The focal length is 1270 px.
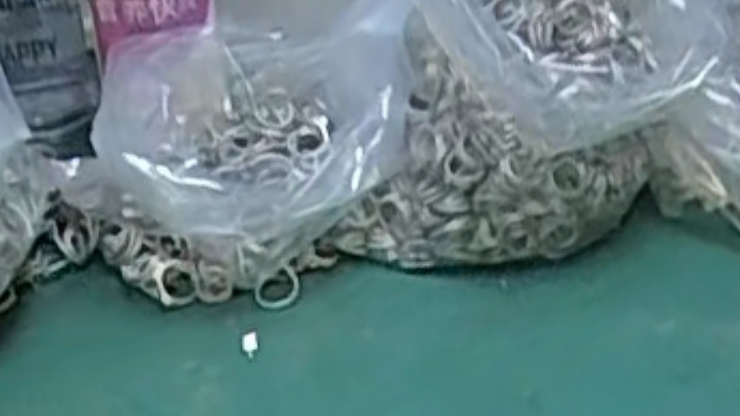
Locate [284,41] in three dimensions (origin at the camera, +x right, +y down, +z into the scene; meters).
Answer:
(-0.044, -0.085, 0.646)

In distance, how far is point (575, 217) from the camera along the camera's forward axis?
57.4 cm

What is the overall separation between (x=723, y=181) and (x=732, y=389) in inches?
5.02

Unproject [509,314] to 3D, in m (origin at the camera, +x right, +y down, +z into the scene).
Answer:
(0.062, 0.047, 0.571)

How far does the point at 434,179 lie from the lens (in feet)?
1.869

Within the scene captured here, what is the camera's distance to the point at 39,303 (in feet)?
1.938

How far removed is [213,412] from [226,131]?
150 mm

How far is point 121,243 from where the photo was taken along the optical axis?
604 mm

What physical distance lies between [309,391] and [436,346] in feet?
0.209

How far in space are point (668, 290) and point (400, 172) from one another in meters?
0.130

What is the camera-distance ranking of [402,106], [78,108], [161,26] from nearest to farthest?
1. [402,106]
2. [161,26]
3. [78,108]

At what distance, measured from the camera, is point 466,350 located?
21.61 inches

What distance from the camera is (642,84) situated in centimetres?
55.3

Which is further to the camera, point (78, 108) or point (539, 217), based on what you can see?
point (78, 108)

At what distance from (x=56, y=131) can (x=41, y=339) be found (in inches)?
7.54

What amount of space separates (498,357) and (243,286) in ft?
0.402

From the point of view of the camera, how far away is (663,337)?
1.770 feet

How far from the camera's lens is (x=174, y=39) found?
0.636 meters

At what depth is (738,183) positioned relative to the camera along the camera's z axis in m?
0.606

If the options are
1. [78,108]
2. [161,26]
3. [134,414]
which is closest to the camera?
[134,414]

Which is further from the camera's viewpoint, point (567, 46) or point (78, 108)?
point (78, 108)

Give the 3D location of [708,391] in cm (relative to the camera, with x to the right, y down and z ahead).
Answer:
(13.4, 7.3, 51.3)

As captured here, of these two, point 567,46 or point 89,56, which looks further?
point 89,56
